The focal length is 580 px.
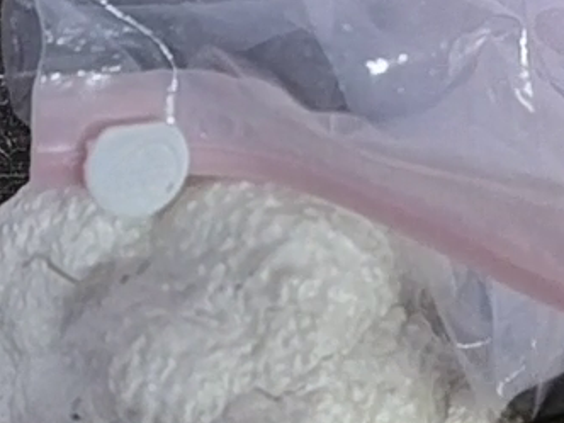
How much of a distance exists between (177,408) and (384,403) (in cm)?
3.1

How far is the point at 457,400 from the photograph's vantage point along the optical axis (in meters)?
0.093

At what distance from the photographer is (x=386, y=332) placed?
8.6 centimetres

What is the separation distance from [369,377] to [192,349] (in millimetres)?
26

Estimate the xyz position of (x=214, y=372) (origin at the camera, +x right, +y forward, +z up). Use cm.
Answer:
(-0.9, 7.4, -2.1)

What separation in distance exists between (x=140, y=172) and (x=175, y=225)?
0.010m

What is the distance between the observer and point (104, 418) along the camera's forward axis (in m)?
0.072

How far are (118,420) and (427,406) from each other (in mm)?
48

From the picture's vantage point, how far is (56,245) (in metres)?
0.087

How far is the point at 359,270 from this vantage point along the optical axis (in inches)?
3.32

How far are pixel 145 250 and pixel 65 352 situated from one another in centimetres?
2.0

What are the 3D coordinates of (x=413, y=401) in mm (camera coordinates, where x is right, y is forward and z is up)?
(21, 86, -29)

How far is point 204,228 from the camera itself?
85 millimetres

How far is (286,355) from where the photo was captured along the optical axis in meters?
0.077

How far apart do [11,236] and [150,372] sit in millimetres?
36

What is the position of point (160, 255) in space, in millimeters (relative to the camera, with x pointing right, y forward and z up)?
(-18, 85, -7)

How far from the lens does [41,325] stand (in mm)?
84

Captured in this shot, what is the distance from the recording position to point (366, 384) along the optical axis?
0.081 meters
